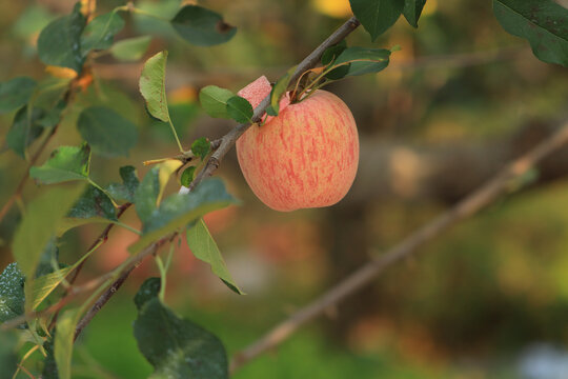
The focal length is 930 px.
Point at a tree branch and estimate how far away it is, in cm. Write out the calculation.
Position in the image: (220, 156)
Edge pixels: (75, 336), (352, 17)
Apparent size = √((352 − 75)² + (336 − 17)²) = 422 px
Physical size ≈ 27.6 cm
Distance from the camera = focal length × physical size / apparent size = 930 × 27.6 / 422 = 60.8 cm
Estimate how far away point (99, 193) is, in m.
0.593
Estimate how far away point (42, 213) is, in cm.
50.4
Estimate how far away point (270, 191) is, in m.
0.687
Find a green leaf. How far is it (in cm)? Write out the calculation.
Position in the image: (183, 211)
Edge pixels: (128, 247), (224, 186)
Apparent size = √((224 − 128)² + (247 − 186)²) = 114 px
Physical size ≈ 6.0 cm
Distance from the camera = focal length × physical size / apparent size = 930 × 6.0 / 114 = 48.9 cm
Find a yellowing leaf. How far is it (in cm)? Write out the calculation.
Position in the image: (165, 176)
Edge pixels: (156, 205), (173, 159)
Apparent size = √((173 − 156)² + (205 − 159)²) = 49 px
Physical size ≈ 3.0 cm
Distance from the camera = focal length × physical size / apparent size = 930 × 3.0 / 49 = 56.9 cm
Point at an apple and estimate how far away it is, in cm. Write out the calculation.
Position in the image: (300, 151)
Edge pixels: (249, 84), (337, 201)
Apparent size = √((337 − 249)² + (201 − 84)²) = 146 px
Physical size ≈ 10.6 cm
Distance from the camera = focal length × physical size / apparent size = 930 × 10.6 / 146 = 67.5 cm
